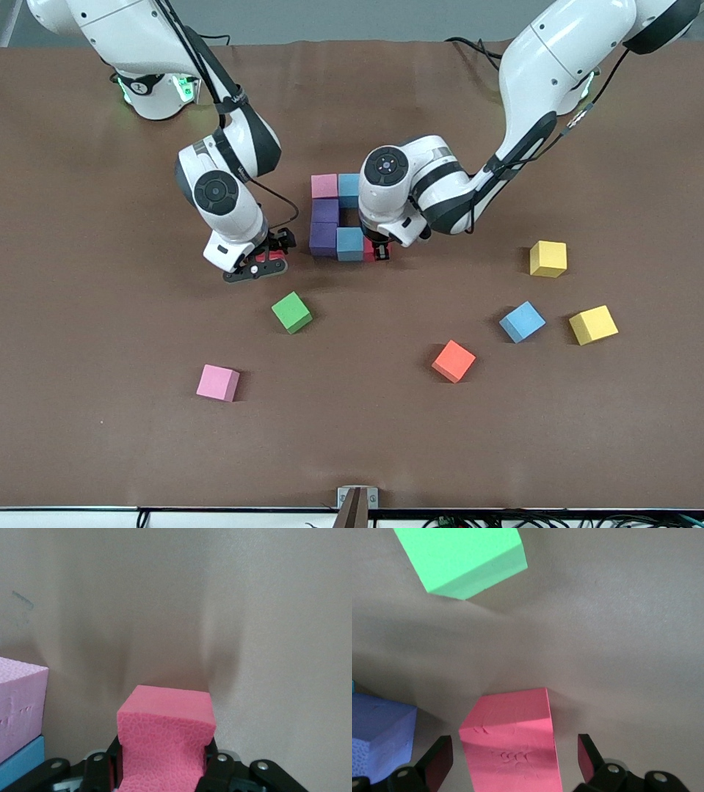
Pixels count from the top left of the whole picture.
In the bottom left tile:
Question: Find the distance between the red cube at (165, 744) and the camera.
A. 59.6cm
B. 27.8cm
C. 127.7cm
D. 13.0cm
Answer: D

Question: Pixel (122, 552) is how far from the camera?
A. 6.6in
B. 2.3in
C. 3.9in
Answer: A

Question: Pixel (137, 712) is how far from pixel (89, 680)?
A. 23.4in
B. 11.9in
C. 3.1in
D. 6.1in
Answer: C

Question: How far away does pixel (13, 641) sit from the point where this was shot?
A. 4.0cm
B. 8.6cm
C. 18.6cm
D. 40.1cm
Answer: C

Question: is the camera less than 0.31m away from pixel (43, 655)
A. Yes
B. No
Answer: A

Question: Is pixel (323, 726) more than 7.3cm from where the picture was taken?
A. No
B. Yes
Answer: B

